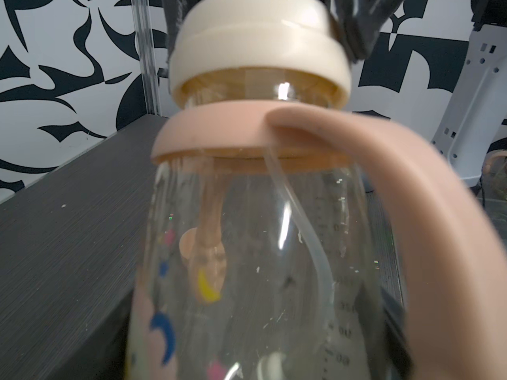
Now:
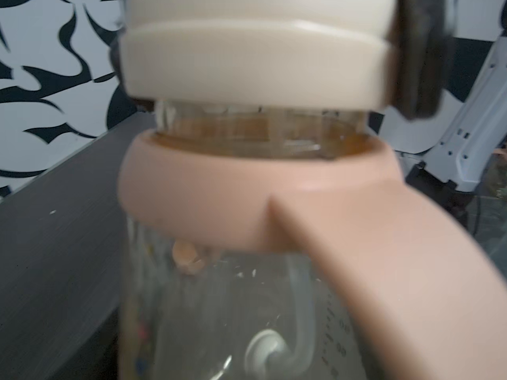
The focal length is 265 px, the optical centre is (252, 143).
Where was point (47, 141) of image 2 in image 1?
[59, 139]
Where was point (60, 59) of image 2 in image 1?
[75, 60]
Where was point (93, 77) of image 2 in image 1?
[105, 79]
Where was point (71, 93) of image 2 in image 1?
[84, 94]
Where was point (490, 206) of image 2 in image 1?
[498, 209]
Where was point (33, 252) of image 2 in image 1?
[44, 243]
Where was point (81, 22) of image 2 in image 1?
[96, 25]
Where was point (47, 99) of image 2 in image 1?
[61, 98]
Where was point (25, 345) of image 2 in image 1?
[35, 329]
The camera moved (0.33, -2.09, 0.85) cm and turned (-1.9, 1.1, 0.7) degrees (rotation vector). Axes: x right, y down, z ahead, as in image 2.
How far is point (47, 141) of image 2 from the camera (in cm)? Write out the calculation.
Match in image 1: (59, 139)
Lens distortion: small
Corrected for the turn = (59, 139) rotated by (1.9, -1.1, -0.7) degrees = (51, 133)
Disparity in y = 133 - 141 = -8 px, too small to triangulate
Depth by eye: about 61.0 cm
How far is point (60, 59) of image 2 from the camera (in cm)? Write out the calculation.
Match in image 1: (75, 60)
Lens distortion: small, but non-square pixels can throw off triangulation
Depth by eye: about 60.9 cm
